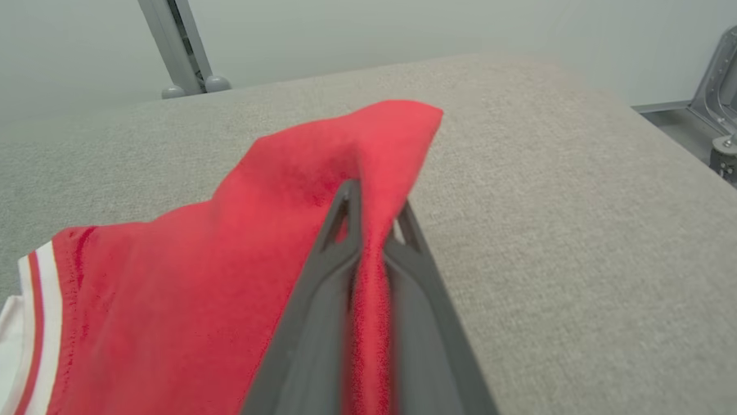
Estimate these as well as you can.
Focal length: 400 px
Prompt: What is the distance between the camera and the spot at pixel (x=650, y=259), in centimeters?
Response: 20.4 centimeters

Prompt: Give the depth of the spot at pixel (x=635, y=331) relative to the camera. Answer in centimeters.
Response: 17.9 centimeters

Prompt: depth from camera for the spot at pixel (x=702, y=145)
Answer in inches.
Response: 31.5 inches

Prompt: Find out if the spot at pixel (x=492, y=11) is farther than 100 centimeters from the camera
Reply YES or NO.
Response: NO

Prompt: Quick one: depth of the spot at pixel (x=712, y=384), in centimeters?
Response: 16.2 centimeters

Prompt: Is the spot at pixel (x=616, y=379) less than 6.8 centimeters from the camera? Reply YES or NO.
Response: NO

